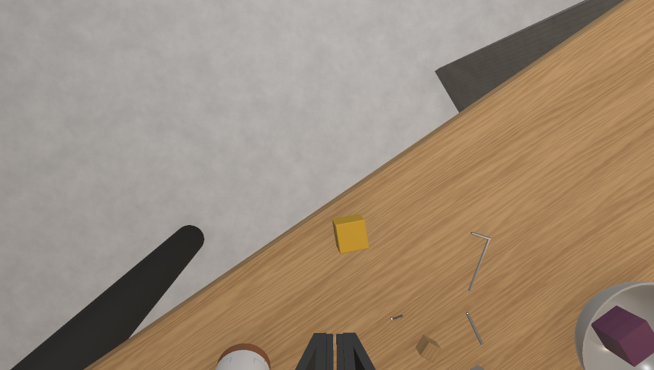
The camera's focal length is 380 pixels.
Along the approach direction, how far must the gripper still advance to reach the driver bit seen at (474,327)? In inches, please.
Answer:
Looks like 12.6 in.
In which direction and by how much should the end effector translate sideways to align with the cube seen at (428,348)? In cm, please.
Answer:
Approximately 11.9 cm to the right.
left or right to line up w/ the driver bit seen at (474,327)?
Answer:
Right!
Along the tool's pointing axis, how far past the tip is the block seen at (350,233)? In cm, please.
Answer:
It's 29.0 cm.
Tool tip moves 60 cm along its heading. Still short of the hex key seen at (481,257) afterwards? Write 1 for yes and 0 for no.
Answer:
0
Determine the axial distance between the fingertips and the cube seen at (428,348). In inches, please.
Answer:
11.6 in ahead.
